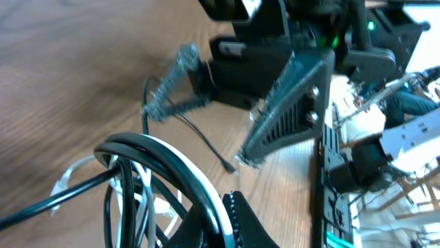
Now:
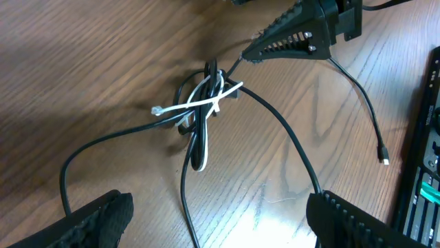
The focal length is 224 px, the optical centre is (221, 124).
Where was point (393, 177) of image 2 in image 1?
[307, 231]
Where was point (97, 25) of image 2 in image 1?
[33, 114]
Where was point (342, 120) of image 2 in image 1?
[261, 186]
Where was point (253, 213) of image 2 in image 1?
out of view
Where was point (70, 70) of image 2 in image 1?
out of view
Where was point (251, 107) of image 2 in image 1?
hidden
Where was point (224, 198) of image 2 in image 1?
out of view
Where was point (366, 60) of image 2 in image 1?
hidden
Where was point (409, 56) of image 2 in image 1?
hidden
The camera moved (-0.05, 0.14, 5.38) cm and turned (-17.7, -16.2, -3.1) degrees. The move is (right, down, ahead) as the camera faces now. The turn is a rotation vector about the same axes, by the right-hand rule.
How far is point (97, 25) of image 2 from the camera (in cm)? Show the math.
In image 1: (33, 114)
Lens distortion: small
Without the rotation = (33, 114) rotated by (17.7, 16.2, 3.1) degrees = (117, 41)
Disparity in x = 117 − 97 = 20 px
Pixels from centre = 117 − 221 = -104 px
Depth = (focal length × move right − pixels from centre × move ahead) / disparity = (224 × (-0.05) − (-104) × 5.38) / 20 = (-11.2 − (-559.52)) / 20 = 548.32 / 20 = 27.4 cm
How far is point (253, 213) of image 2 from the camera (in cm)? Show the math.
In image 1: out of view, so can't triangulate
Depth by eye ≈ 27.8 cm
